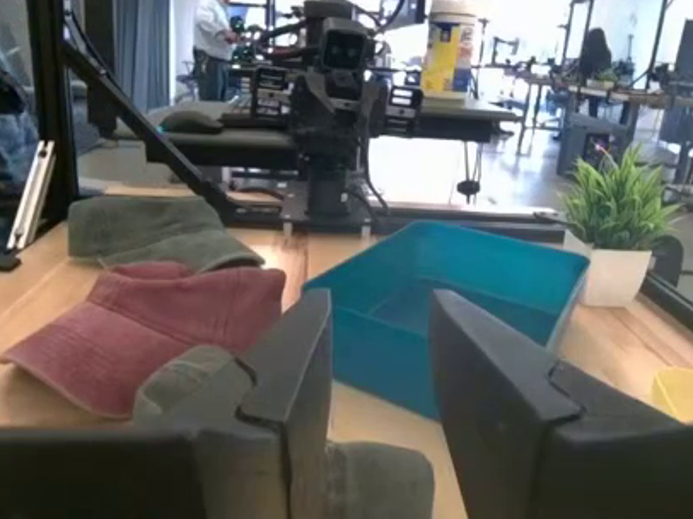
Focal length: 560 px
(1) my fingertips and the maroon hat: how far apart in inches?
Solution: From the end effector fingertips to the maroon hat it is 13.8 in.
